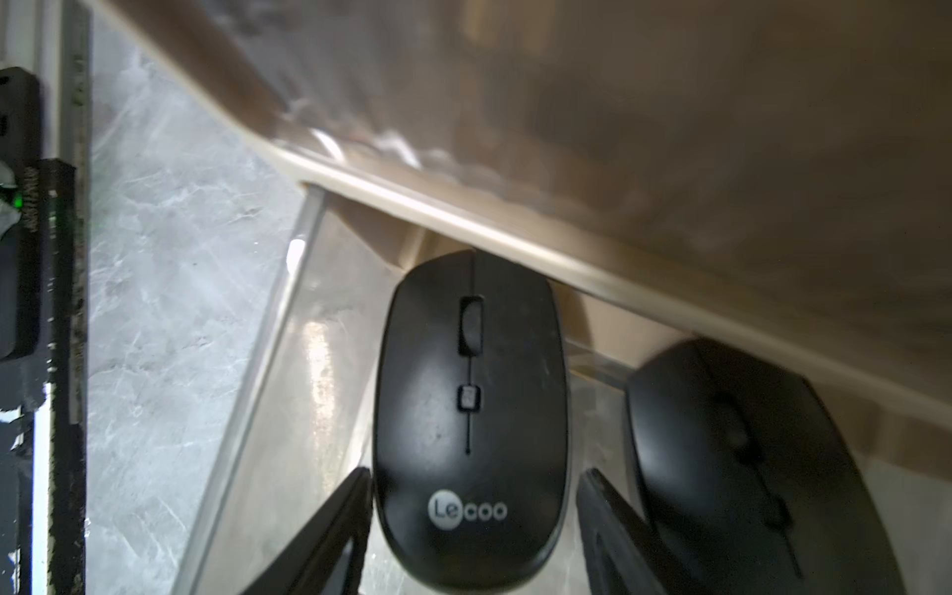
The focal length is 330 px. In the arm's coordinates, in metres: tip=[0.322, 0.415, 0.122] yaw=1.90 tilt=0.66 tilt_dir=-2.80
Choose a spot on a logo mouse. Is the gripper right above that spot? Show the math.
Logo mouse: pixel (471, 423)
Where the gripper would land: (476, 486)
Gap right in the image ≈ -0.001 m
Gap up in the image ≈ 0.017 m
Image right, in the arm's axes = (cos(yaw), sin(yaw)) = (cos(1.90), sin(1.90)) = (-0.323, 0.946)
Image up, in the arm's axes = (-sin(yaw), cos(yaw)) = (-0.946, -0.323)
Move = gap right × image right + gap up × image up = -0.001 × (-0.323, 0.946) + 0.017 × (-0.946, -0.323) = (-0.016, -0.006) m
Goal = tip + move = (0.322, 0.415) + (-0.016, -0.006) = (0.306, 0.409) m
Distance to move = √((-0.016)² + (-0.006)²) = 0.017 m
Lined up (within 0.02 m)? 0.017 < 0.02, so yes
